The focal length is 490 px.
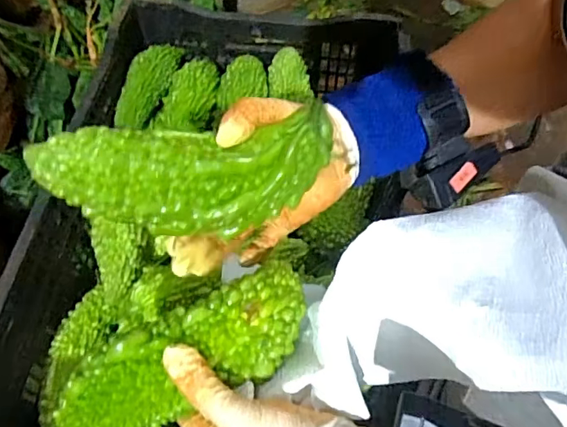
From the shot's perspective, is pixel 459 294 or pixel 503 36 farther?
pixel 503 36

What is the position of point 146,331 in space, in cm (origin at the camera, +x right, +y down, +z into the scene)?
(-8.2, 7.1, 29.5)

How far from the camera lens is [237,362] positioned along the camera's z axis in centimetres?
29.2

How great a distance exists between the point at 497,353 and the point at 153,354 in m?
0.196

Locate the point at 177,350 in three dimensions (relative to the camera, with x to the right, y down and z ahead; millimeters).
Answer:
(-60, 77, 276)

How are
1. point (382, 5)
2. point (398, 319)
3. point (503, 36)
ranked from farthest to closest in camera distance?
point (382, 5)
point (503, 36)
point (398, 319)

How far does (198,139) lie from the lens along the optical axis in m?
0.314

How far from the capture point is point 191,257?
32.2cm

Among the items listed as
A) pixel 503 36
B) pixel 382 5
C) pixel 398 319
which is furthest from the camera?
pixel 382 5

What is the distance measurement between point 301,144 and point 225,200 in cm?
5.7

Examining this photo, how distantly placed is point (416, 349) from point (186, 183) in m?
0.186

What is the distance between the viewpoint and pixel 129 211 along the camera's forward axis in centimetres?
29.1

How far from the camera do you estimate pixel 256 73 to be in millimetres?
675

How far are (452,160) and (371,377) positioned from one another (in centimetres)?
17.5

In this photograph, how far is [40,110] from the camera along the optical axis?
729 mm

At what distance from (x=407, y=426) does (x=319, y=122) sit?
170mm

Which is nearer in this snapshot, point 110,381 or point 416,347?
point 110,381

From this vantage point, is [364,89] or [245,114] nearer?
[245,114]

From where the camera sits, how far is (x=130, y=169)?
0.927 ft

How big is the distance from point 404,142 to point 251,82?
1.126 feet

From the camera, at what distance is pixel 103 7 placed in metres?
0.792

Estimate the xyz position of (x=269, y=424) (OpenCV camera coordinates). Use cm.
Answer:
(-0.8, 11.4, 26.4)

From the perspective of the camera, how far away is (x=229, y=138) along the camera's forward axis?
0.306 meters
